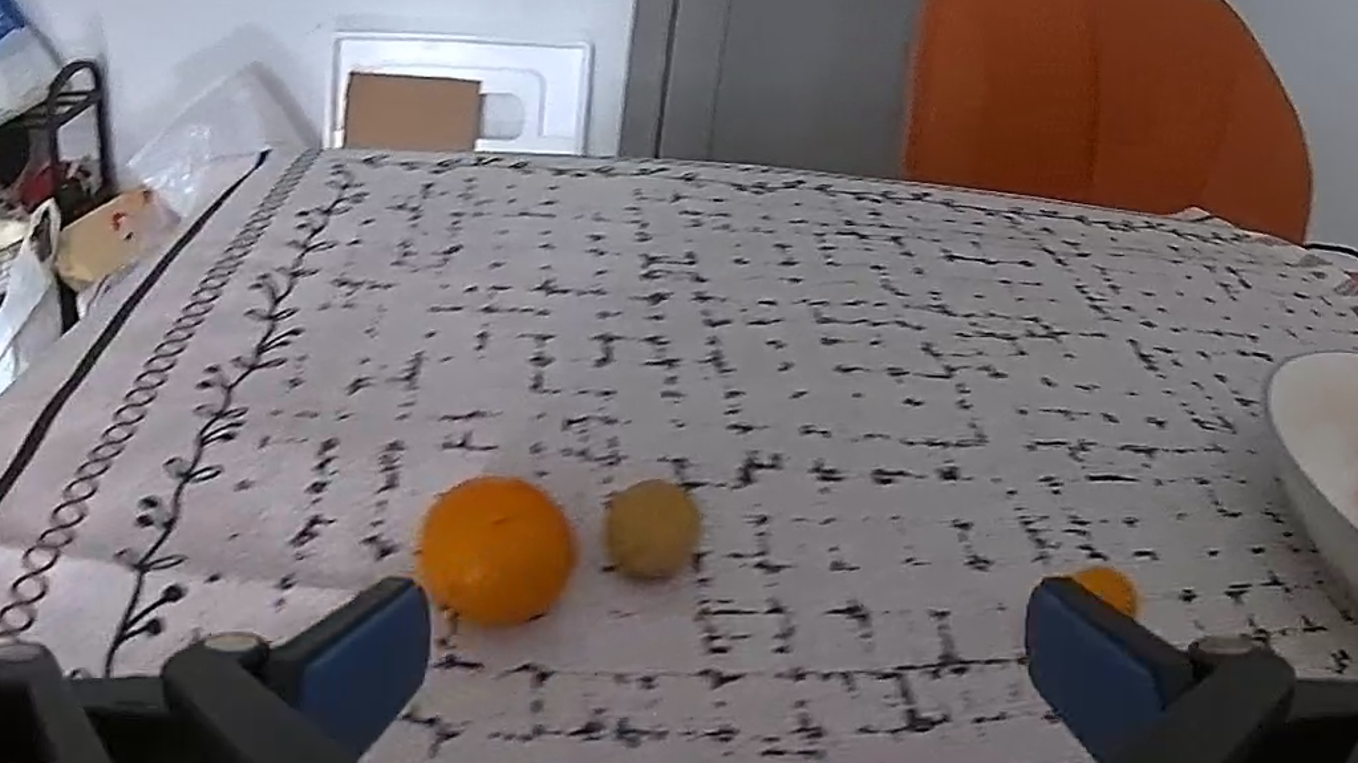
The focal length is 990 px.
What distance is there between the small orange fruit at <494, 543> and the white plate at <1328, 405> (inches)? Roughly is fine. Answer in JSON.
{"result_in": 13}

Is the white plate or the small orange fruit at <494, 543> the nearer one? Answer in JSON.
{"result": "small orange fruit"}

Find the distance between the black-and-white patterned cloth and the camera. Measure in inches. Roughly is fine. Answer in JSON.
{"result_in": 14}

